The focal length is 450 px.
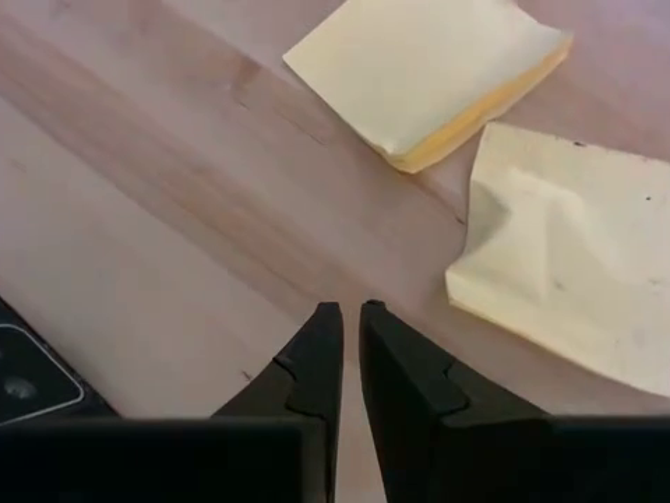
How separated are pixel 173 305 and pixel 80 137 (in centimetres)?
8.5

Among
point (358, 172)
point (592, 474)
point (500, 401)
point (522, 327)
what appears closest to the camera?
point (592, 474)

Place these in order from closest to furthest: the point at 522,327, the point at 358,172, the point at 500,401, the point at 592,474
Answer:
the point at 592,474, the point at 500,401, the point at 522,327, the point at 358,172

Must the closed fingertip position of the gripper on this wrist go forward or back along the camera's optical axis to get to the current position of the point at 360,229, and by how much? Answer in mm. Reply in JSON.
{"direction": "forward", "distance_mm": 57}

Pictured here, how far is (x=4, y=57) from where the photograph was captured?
0.652 feet

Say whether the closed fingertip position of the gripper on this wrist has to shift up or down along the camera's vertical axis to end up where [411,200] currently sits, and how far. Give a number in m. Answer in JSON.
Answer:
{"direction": "up", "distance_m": 0.036}

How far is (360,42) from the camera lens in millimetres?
177

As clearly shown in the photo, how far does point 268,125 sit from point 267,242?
0.047 metres

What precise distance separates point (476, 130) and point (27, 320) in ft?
0.624

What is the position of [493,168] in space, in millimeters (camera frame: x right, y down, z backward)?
(55, -29, -162)

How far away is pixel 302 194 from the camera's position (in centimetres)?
17.2

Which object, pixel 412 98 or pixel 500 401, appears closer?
pixel 500 401

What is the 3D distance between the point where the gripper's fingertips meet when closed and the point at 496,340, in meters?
0.068

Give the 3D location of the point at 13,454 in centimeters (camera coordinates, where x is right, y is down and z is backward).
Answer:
(-2.5, 1.6, -3.4)

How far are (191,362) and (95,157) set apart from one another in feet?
0.313

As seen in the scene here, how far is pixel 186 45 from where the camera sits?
0.617 feet

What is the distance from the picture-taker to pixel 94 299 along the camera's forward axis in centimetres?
17.5

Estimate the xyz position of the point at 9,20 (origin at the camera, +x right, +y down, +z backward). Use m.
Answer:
(-0.152, -0.108, -0.202)

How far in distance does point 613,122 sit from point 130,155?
184 millimetres

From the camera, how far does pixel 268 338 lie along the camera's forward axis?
0.165 metres

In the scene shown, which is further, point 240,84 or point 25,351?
point 240,84

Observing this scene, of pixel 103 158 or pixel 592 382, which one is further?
pixel 103 158

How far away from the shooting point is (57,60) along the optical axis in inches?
7.68

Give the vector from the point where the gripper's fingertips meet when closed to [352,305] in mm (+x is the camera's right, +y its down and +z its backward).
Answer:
(1, 1, -53)

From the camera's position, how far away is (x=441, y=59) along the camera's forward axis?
0.564 feet

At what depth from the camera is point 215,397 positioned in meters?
0.163

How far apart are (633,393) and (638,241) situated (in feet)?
0.161
